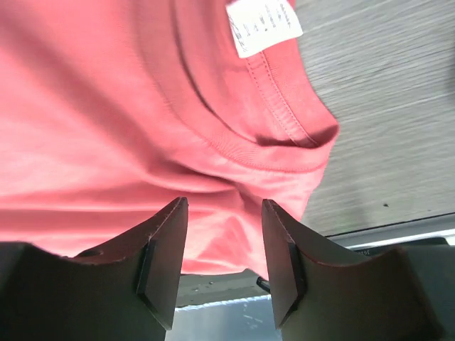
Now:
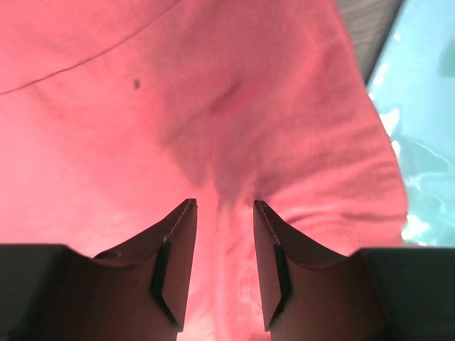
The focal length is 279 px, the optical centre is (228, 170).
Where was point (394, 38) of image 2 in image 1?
out of view
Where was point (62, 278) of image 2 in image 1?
on the gripper
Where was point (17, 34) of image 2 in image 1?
out of view
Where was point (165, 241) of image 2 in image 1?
on the gripper
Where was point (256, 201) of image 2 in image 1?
on the gripper
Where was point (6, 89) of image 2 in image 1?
out of view
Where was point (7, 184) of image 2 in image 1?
out of view
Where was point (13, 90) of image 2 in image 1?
out of view
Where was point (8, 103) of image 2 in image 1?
out of view
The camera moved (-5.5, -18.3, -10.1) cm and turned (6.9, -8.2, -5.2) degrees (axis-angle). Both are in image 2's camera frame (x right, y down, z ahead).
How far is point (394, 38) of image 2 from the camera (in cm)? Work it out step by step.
Match in image 1: out of view, so can't triangulate
Depth by eye ≈ 10.3 cm
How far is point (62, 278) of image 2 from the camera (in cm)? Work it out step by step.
Match in image 1: it moves with the camera, so can't triangulate
Depth by eye ≈ 3.6 cm
